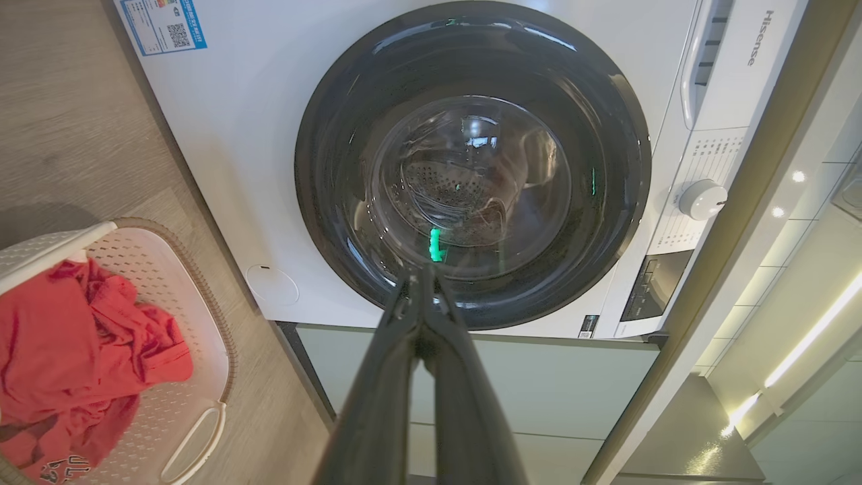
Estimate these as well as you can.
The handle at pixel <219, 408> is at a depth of 440 millimetres.
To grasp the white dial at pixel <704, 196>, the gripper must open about 50 millimetres.
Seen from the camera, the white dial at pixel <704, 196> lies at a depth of 412 millimetres.
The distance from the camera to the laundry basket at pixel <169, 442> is 400 millimetres.
